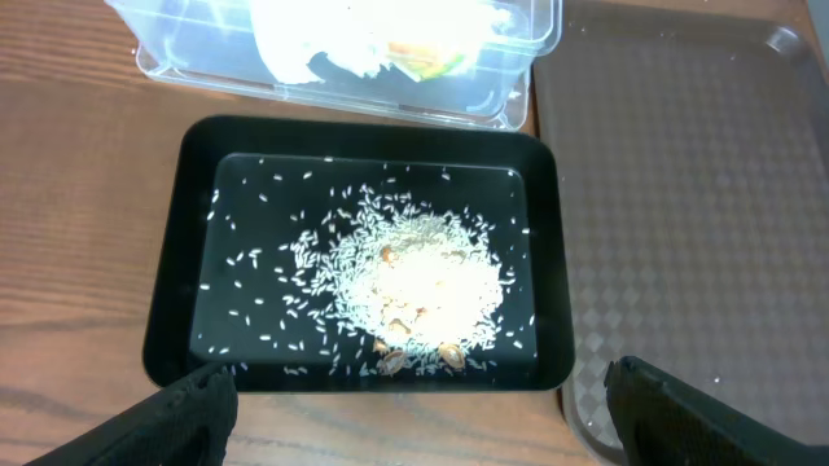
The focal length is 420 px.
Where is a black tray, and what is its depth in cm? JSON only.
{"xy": [240, 149], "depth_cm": 32.6}
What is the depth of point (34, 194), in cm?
30.6
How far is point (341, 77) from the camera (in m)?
0.338
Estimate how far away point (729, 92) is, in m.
0.407
